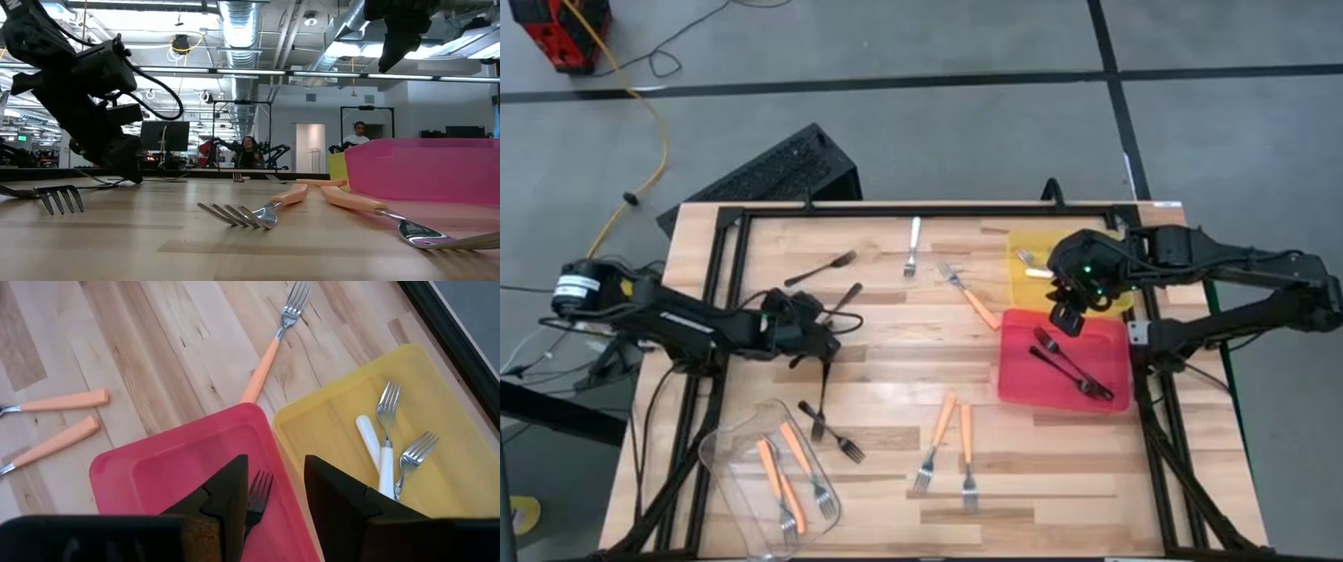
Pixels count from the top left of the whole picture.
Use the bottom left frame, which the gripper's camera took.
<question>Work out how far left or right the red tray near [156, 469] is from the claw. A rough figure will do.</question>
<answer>13 centimetres left.</answer>
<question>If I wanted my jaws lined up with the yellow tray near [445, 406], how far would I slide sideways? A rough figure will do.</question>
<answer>23 centimetres right.</answer>
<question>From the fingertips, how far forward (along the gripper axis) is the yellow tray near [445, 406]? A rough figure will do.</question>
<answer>21 centimetres.</answer>
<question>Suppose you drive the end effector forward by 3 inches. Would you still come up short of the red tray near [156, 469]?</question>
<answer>Yes.</answer>
